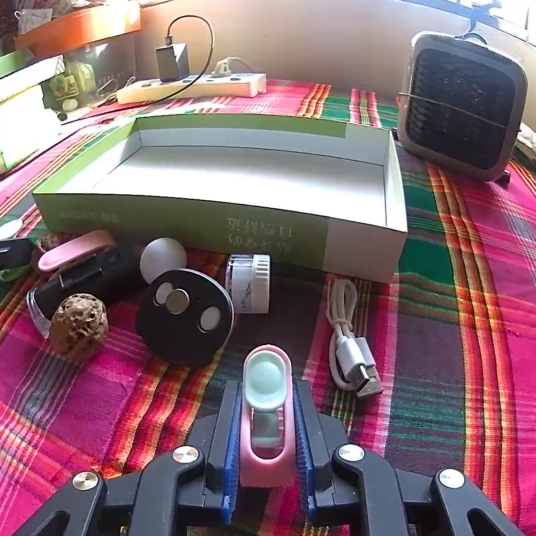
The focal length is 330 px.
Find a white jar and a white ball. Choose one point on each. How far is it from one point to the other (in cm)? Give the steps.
White jar: pixel (250, 284), depth: about 14.1 cm
White ball: pixel (163, 259), depth: about 15.6 cm
Difference across the image: about 4.6 cm
Depth difference = 15.6 - 14.1 = 1.5 cm
Total distance = sqrt(difference across the image^2 + depth difference^2) = sqrt(4.6^2 + 1.5^2) = 4.8 cm
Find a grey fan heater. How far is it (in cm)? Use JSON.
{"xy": [464, 104], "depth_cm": 20.7}
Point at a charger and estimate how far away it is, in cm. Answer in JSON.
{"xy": [173, 63], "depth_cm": 41.4}
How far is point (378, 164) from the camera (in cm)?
25.3
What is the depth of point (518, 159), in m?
0.323
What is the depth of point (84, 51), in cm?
42.4
